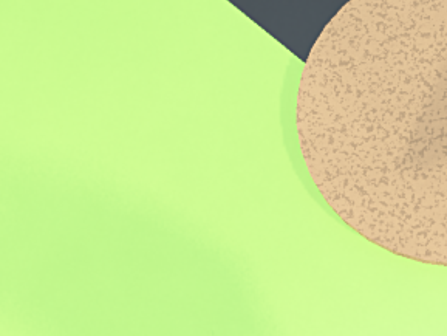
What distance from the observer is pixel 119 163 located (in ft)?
0.738

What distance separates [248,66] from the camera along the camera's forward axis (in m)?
0.224

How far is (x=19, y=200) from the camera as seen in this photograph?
230mm

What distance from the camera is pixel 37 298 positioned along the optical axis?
21.6cm

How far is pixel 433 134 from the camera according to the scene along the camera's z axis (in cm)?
19.3

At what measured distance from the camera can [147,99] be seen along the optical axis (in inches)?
9.07

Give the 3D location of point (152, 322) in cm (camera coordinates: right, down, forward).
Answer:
(-1.9, 4.3, 20.2)

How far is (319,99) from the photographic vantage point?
20.8cm

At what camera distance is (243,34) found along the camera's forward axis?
229mm

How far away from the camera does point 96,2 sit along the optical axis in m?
0.250
